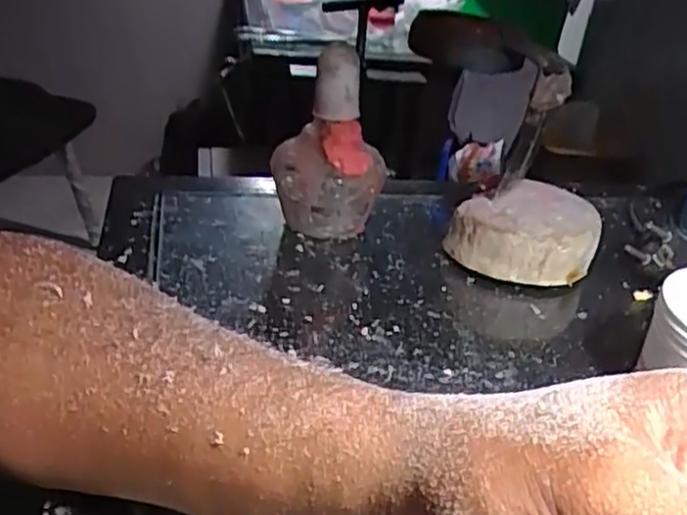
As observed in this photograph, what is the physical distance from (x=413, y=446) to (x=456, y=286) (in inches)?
9.91

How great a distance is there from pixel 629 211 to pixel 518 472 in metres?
0.441

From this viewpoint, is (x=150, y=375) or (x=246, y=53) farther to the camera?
(x=246, y=53)

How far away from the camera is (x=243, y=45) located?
3.731 ft

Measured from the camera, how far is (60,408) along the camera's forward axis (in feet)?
0.773

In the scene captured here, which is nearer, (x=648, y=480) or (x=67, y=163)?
(x=648, y=480)

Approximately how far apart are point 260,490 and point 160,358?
0.180ft

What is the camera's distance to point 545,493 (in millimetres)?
151

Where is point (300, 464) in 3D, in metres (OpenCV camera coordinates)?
(-0.012, 0.058, 0.199)

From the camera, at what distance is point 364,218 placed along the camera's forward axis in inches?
18.11

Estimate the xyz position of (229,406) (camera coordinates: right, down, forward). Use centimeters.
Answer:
(-3.4, 4.5, 21.2)

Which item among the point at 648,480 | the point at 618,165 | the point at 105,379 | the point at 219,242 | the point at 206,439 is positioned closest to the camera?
the point at 648,480

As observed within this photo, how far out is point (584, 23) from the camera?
37.33 inches

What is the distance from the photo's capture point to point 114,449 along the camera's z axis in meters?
0.228

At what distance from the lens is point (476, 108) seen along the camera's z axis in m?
0.892

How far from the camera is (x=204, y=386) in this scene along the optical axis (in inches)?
8.60

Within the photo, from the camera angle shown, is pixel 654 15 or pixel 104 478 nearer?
pixel 104 478

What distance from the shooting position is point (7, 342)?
247 mm

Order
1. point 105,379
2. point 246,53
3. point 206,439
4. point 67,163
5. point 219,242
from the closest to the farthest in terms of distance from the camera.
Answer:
1. point 206,439
2. point 105,379
3. point 219,242
4. point 246,53
5. point 67,163

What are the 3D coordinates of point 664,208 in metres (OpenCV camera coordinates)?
(0.254, -0.039, 0.559)

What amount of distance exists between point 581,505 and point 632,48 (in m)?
0.951

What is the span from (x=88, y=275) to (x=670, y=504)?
0.702 feet

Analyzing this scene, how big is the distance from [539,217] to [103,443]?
0.951ft
